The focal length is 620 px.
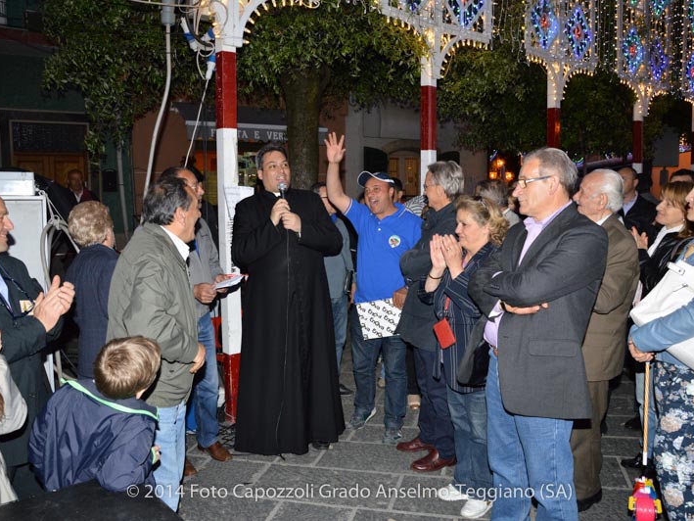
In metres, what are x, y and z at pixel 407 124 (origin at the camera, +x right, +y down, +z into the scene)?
(1.89, -4.22, 19.21)

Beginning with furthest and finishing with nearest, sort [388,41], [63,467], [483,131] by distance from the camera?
[483,131]
[388,41]
[63,467]

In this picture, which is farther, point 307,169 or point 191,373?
point 307,169

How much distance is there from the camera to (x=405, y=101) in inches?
547

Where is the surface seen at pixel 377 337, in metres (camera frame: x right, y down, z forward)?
(0.25, 0.63, 5.08)

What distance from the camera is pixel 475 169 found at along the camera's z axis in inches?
838

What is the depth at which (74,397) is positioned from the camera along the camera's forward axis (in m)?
2.76

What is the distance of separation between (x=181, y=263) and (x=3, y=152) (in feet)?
38.7

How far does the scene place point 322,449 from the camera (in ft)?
16.2

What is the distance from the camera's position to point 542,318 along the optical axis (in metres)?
3.00

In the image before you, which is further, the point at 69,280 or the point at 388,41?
the point at 388,41

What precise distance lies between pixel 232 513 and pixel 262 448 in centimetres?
76

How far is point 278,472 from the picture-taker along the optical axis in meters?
4.55

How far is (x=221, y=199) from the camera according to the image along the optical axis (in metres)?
5.31

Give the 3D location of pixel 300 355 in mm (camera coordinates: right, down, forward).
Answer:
(-351, 722, 4725)

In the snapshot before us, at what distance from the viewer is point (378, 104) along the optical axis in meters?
16.9

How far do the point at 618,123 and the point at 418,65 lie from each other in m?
8.30

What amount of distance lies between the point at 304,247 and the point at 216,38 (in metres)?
1.97

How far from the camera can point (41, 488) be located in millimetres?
3755

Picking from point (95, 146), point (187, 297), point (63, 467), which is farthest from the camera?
point (95, 146)

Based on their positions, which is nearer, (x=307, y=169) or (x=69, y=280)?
(x=69, y=280)

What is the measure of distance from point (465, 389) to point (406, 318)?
33.6 inches

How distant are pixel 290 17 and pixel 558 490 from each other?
275 inches
